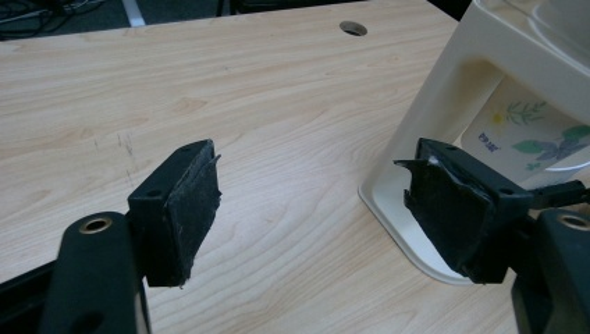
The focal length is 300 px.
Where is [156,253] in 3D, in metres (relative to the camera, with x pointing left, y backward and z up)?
(0.034, -0.074, -0.022)

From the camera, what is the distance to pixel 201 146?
0.098 m

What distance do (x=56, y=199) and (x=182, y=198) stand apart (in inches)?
9.57

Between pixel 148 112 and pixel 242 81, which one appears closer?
pixel 148 112

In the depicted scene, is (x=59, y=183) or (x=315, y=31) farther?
(x=315, y=31)

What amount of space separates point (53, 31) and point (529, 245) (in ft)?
6.180

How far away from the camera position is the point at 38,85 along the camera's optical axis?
32.4cm

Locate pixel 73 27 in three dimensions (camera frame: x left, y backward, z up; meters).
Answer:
(1.062, -1.437, 0.671)

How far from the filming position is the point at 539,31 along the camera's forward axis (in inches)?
5.77

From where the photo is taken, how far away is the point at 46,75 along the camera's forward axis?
1.096 ft

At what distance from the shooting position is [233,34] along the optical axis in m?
0.446

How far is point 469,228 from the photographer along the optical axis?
0.079 metres

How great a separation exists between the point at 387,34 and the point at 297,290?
1.535 feet

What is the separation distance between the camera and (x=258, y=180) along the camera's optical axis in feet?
0.964

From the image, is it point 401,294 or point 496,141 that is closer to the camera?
point 496,141

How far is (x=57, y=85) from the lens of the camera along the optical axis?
328 millimetres

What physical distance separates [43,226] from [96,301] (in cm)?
24.9

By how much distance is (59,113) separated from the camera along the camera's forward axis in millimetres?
305

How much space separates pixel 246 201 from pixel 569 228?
23.8 centimetres

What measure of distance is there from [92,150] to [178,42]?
205 millimetres

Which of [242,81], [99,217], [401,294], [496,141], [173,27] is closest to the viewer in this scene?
[99,217]

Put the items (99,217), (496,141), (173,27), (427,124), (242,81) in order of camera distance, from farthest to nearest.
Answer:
(173,27)
(242,81)
(427,124)
(496,141)
(99,217)

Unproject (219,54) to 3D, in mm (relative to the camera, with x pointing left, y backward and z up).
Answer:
(101, -410, 152)
